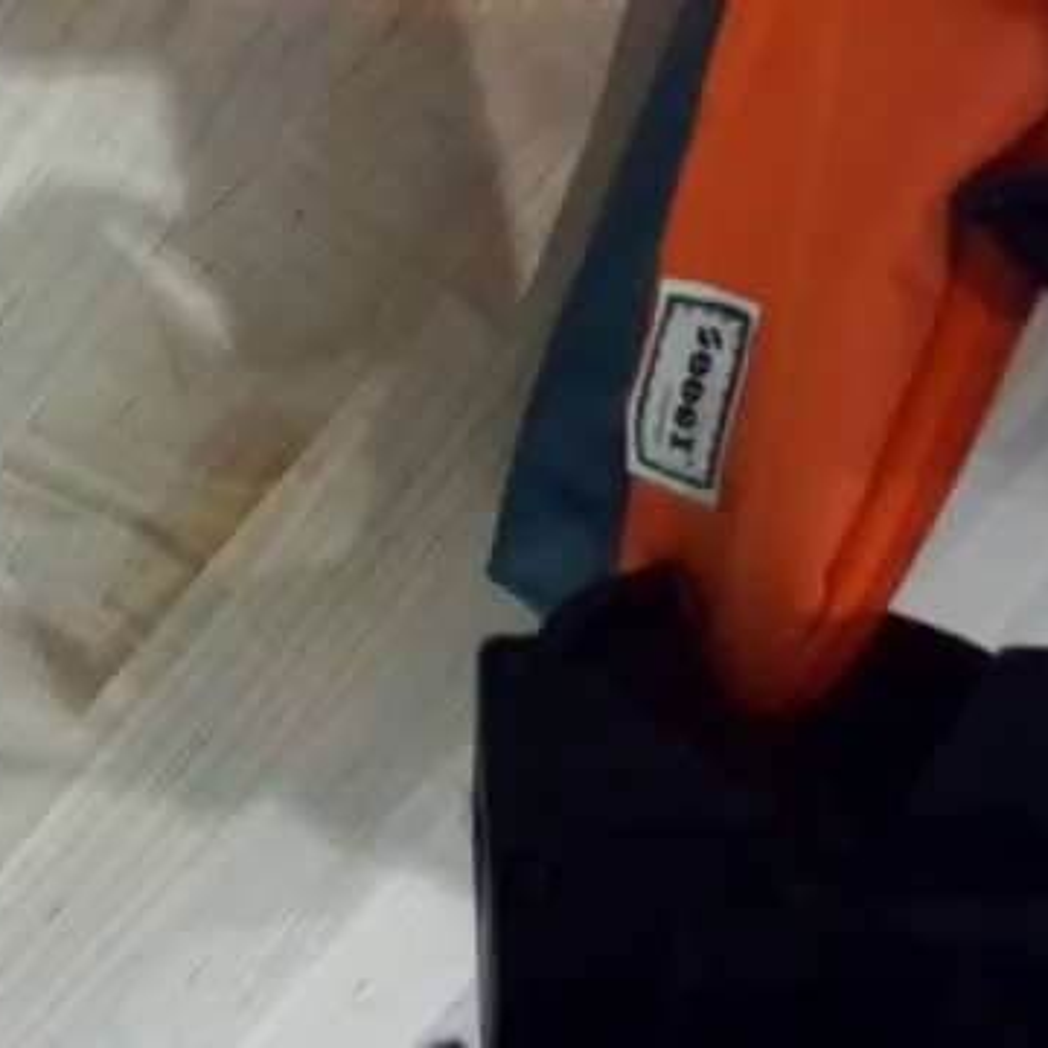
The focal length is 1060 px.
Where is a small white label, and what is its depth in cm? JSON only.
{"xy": [685, 397], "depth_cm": 17.8}
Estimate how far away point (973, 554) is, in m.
0.29
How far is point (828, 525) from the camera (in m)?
0.16
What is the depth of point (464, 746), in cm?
26.4
